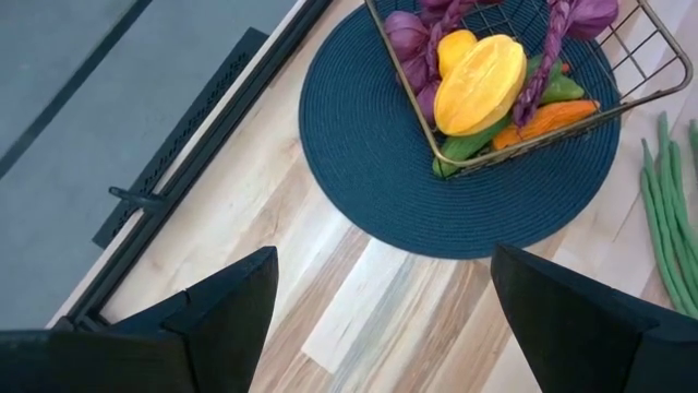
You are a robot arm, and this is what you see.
> dist the basket at (513, 75) to the mat at (360, 142)? Answer in a sentence.
It comes to 18.6 cm.
> dist the surface at (223, 124) to the surface at (570, 32)? Answer in a sentence.
It comes to 39.3 cm.
> dist the surface at (98, 112) to the surface at (359, 240)? Answer in a sentence.
It comes to 172.0 cm.
> dist the surface at (629, 75) to the surface at (358, 60)? Answer in a sentence.
It comes to 32.8 cm.
> Please verify whether the lens is less than 10 cm from the basket at (513, 75).
nope
